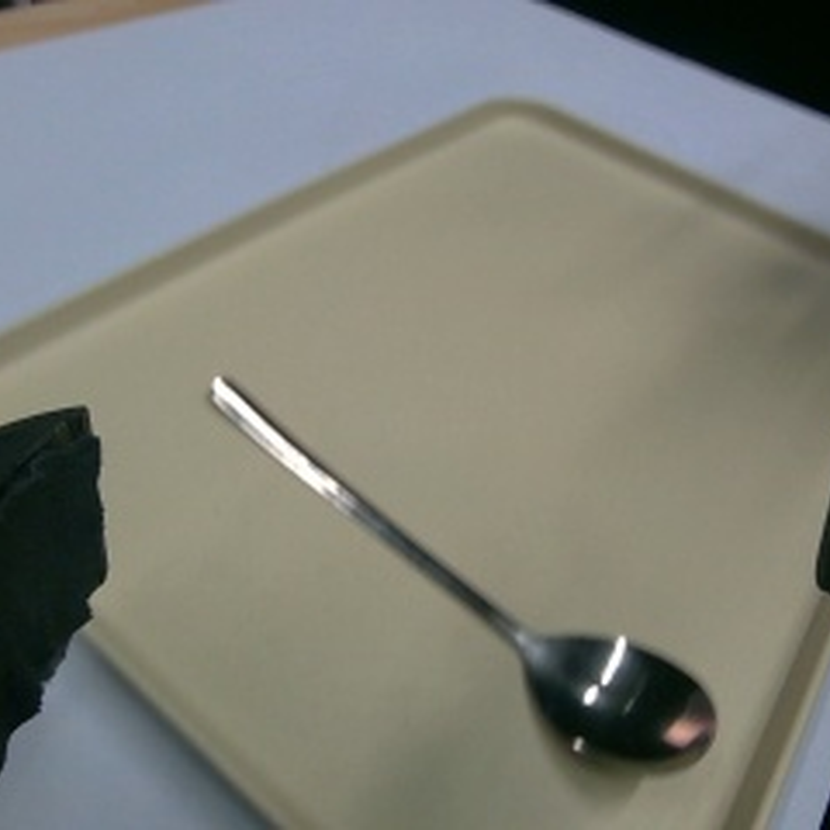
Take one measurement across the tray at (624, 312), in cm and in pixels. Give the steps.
Physical span ≈ 27.4 cm
Opposite edges: (61, 305), (828, 659)
Apparent span = √((828 - 61)² + (659 - 305)²) = 845 px
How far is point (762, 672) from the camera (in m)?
0.218
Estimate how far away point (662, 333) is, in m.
0.324
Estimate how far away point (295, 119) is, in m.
0.412
